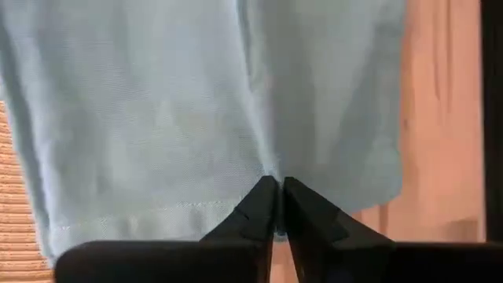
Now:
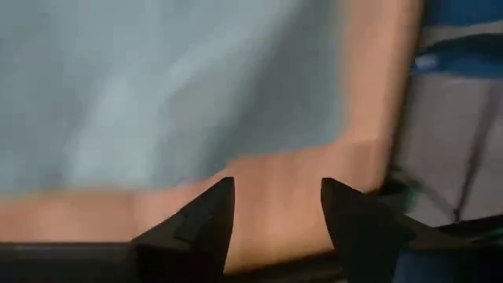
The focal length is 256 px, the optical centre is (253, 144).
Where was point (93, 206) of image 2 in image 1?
out of view
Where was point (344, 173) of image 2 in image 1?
hidden
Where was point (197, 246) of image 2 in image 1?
on the gripper
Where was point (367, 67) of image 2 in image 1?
[465, 133]
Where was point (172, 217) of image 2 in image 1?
on the gripper
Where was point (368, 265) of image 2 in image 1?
on the gripper
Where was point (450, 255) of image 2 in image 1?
on the gripper
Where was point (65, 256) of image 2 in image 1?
on the gripper
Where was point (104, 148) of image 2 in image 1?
hidden
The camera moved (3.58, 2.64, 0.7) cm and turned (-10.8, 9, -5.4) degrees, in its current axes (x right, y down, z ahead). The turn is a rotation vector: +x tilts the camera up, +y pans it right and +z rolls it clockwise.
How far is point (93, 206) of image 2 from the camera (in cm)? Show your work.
In image 1: out of view, so can't triangulate
Depth by eye: about 15.1 cm
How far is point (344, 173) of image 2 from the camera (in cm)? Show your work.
In image 1: hidden, so can't triangulate
Depth by eye: about 20.4 cm
